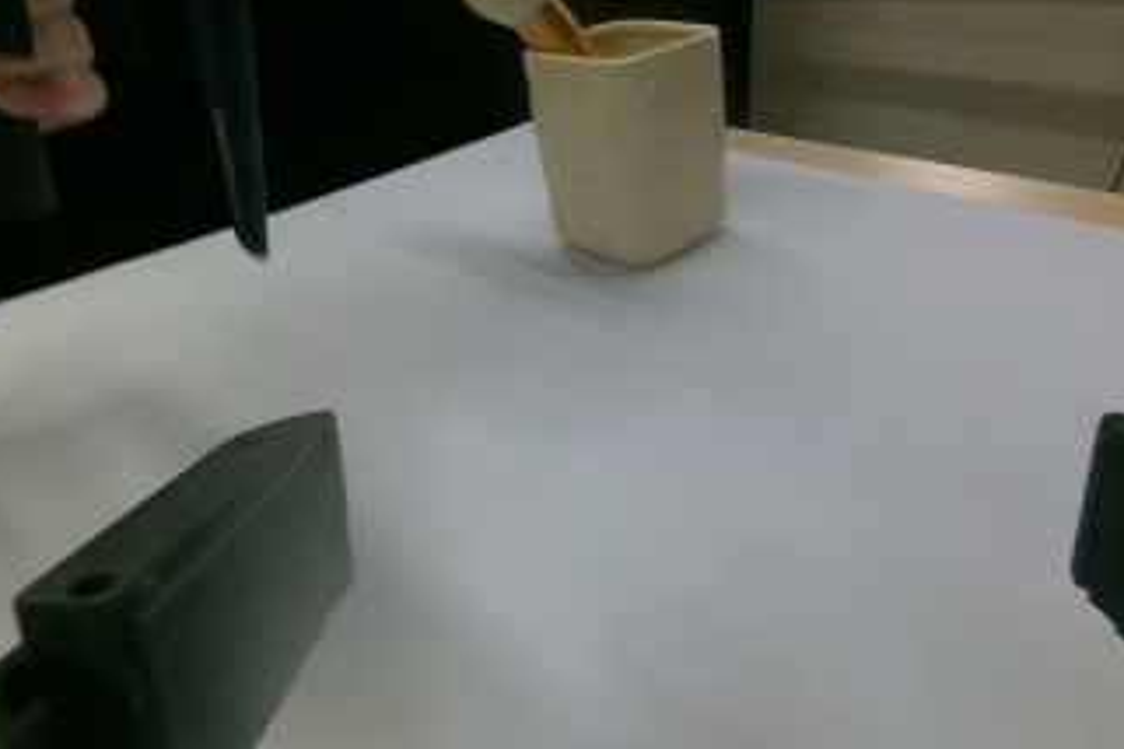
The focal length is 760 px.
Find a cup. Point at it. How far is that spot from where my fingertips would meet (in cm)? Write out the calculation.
Where the fingertips would meet: at (698, 431), depth: about 11.2 cm
Cup: at (628, 99), depth: about 35.3 cm
Ahead = object depth - fingertip depth = 35.3 - 11.2 = 24.1 cm
Right of the fingertips: about -1.3 cm
Down from the fingertips: about -14.0 cm
Straight-line distance = sqrt(ahead^2 + right^2 + down^2) = sqrt(24.1^2 + (-1.3)^2 + (-14.0)^2) = 27.9 cm
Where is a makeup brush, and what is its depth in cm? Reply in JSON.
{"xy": [533, 15], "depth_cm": 36.8}
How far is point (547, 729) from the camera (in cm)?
19.6
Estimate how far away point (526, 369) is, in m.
0.340
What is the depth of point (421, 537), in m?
0.260
